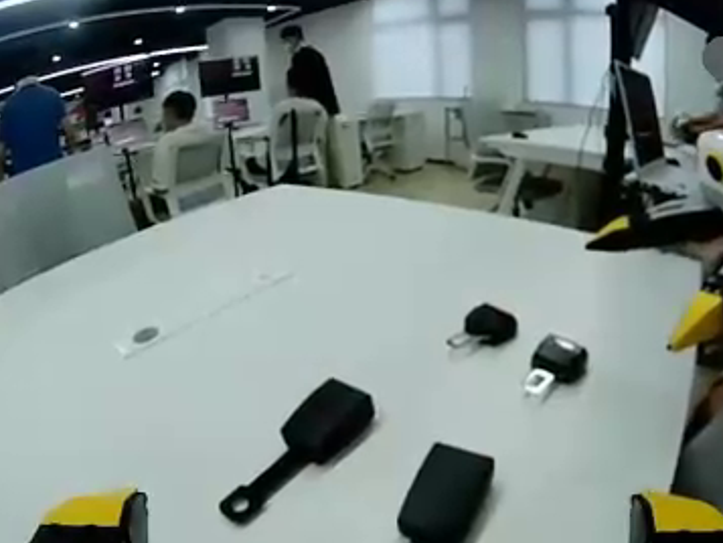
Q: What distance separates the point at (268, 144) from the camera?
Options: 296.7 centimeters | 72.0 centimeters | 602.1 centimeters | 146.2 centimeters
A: 296.7 centimeters
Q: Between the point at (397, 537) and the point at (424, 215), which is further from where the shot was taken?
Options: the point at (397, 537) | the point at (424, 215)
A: the point at (424, 215)
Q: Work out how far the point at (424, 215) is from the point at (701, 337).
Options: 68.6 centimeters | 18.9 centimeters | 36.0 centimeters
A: 68.6 centimeters
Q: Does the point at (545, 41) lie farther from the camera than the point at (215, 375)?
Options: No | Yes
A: Yes
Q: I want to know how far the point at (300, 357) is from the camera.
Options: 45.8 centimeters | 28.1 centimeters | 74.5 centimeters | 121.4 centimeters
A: 45.8 centimeters
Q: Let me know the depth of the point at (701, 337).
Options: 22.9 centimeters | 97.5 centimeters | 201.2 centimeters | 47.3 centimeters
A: 22.9 centimeters
